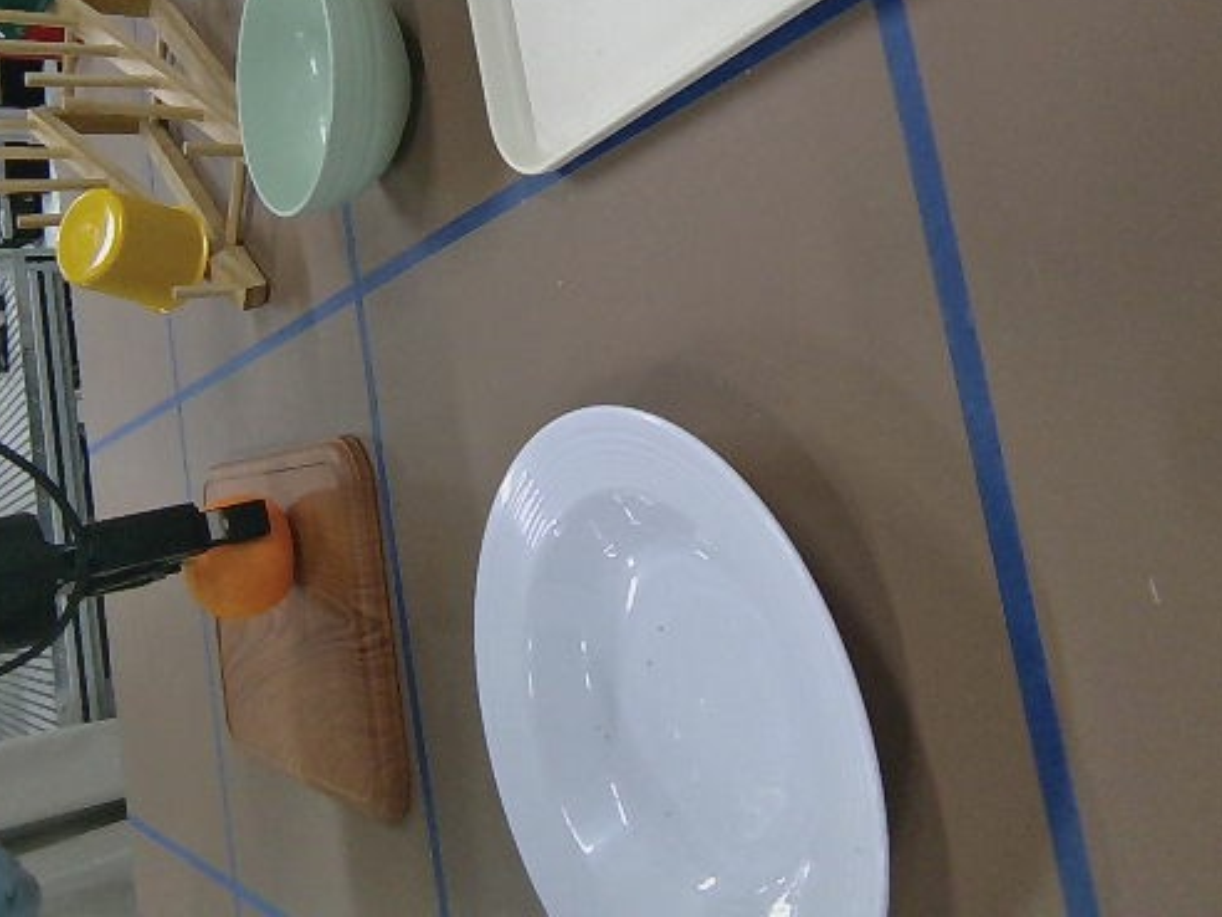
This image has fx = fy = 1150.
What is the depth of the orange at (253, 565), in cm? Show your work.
Real span ≈ 6.6 cm
Edge pixels: (204, 605), (291, 535)
Apparent span = √((291 − 204)² + (605 − 535)²) = 112 px
Depth = focal length × real span / apparent span = 1150 × 6.6 / 112 = 67.8 cm
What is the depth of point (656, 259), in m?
0.42
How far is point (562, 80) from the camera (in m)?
0.46
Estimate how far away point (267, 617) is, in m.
0.77
